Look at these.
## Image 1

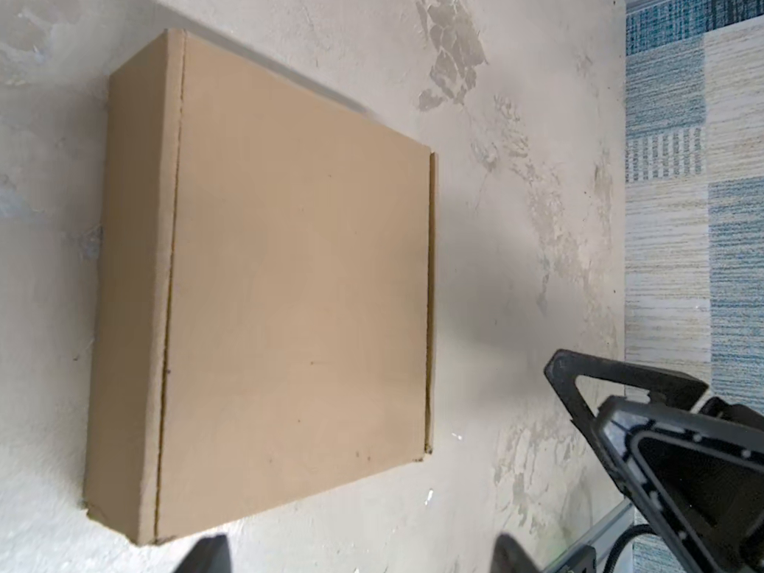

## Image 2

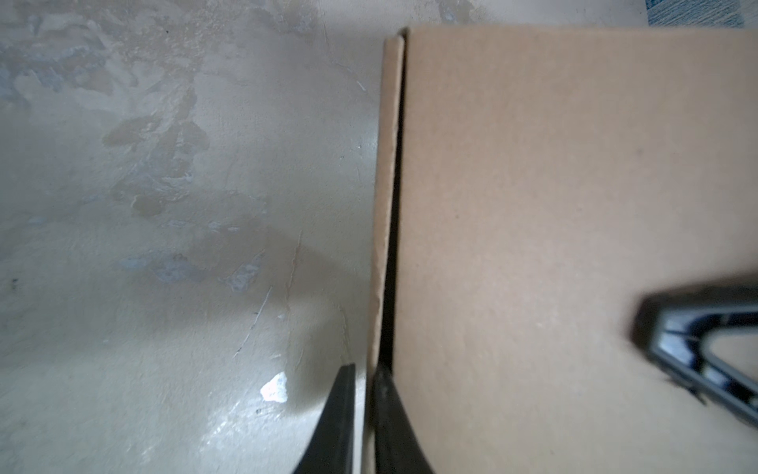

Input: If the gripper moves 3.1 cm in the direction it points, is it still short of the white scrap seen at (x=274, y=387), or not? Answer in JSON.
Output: {"result": true}
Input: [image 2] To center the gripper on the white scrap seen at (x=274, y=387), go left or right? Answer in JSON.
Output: {"result": "left"}
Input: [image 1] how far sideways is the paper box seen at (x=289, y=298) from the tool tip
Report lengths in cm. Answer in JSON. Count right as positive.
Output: {"right_cm": -2.4}
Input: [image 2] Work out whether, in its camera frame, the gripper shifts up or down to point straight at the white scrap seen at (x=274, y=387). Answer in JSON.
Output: {"result": "down"}
